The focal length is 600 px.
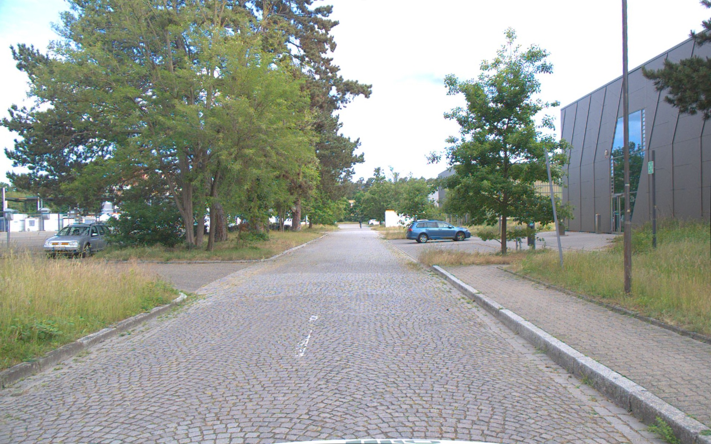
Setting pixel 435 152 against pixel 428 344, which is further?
pixel 435 152

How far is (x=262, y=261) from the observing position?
24.5 m

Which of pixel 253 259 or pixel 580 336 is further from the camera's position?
pixel 253 259

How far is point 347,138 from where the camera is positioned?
64701 millimetres

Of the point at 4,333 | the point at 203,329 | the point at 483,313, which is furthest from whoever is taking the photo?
the point at 483,313

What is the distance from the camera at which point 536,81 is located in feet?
67.6

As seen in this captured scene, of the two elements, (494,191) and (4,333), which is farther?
(494,191)

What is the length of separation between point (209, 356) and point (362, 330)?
7.28ft

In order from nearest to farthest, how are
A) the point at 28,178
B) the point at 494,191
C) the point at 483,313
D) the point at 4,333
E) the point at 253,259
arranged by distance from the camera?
1. the point at 4,333
2. the point at 483,313
3. the point at 494,191
4. the point at 253,259
5. the point at 28,178

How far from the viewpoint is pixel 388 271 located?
18237 mm

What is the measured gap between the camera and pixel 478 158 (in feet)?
66.3

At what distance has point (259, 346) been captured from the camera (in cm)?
751

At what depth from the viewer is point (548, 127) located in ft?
62.5

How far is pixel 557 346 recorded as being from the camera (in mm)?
7131

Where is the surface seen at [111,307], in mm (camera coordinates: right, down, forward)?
(-4107, 1395, 9832)

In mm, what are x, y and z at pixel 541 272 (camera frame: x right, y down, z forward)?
(4222, 1213, 13972)

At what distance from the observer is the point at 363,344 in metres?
7.39

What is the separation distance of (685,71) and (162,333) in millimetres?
11549

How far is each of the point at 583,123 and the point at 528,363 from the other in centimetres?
4232

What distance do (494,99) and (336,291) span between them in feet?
34.3

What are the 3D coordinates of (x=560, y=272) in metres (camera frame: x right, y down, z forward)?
(4.33, 1.13, 13.01)

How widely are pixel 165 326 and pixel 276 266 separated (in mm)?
12106

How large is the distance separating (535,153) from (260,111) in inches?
485
